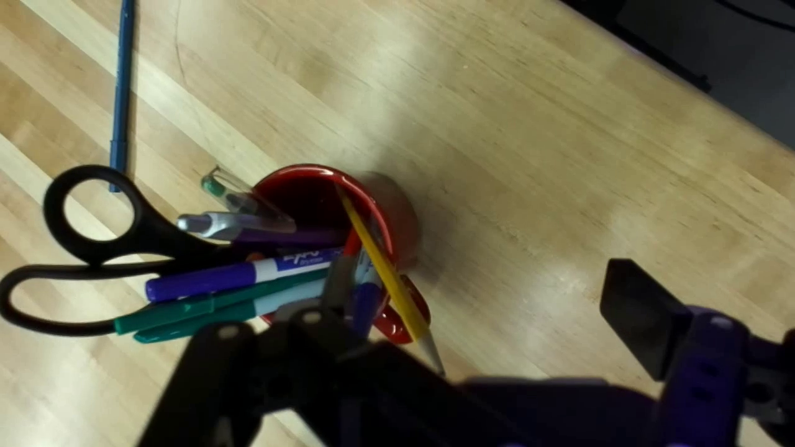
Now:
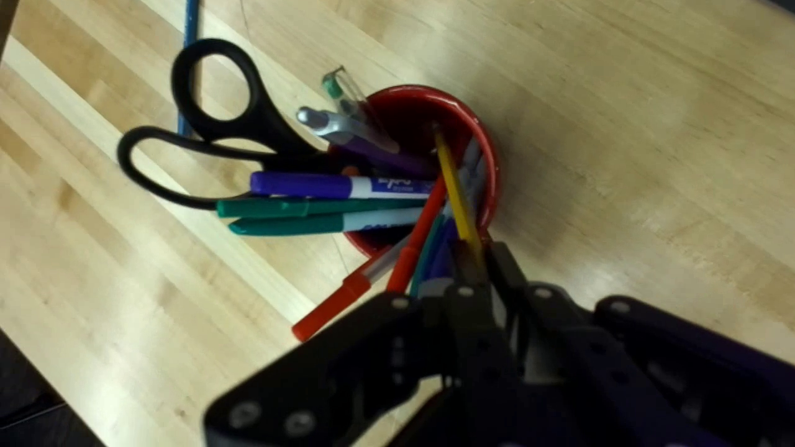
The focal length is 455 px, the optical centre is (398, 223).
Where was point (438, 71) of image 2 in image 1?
[377, 130]
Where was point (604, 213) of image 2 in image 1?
[536, 272]
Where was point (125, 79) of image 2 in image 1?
[54, 121]
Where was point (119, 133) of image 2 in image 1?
[48, 176]
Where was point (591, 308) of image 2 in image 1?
[525, 363]
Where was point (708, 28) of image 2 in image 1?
[627, 102]
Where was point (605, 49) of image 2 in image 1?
[534, 117]
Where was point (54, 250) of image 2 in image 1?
out of view
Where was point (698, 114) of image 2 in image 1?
[619, 182]
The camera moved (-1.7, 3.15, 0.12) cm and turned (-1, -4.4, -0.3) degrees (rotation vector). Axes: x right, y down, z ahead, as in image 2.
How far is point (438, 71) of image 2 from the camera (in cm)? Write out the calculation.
Same point in image 1: (377, 130)
Lens distortion: small
Corrected for the turn = (377, 130) rotated by (1, 4.4, 0.3) degrees = (412, 122)
Shift in y = 122 − 71 = 51 px
Pixels from centre = 122 − 223 = -101 px
Depth = (focal length × move down − pixels from centre × move ahead) ÷ shift = (455 × 3.15 − (-101) × 0.12) ÷ 51 = (1433.25 − (-12.12)) ÷ 51 = 1445.37 ÷ 51 = 28.3 cm
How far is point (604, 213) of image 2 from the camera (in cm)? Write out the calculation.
Same point in image 1: (536, 272)
Lens distortion: small
Corrected for the turn = (536, 272) rotated by (1, 4.4, 0.3) degrees = (575, 266)
Shift in y = 266 − 213 = 53 px
Pixels from centre = 266 − 223 = 43 px
Depth = (focal length × move down − pixels from centre × move ahead) ÷ shift = (455 × 3.15 − 43 × 0.12) ÷ 53 = (1433.25 − 5.16) ÷ 53 = 1428.09 ÷ 53 = 26.9 cm
